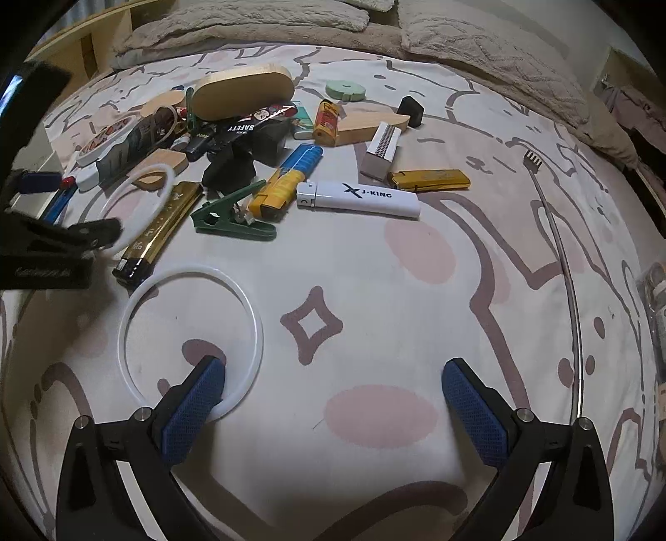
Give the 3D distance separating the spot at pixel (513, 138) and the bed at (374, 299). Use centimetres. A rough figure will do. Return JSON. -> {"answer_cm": 37}
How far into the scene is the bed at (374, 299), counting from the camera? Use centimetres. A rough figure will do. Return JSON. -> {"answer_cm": 12}
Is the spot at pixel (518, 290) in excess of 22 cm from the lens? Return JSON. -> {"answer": false}
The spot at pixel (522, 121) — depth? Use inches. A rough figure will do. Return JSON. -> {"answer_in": 13}
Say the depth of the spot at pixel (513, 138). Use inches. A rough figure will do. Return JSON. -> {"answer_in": 11}
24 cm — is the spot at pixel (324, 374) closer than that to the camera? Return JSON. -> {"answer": true}
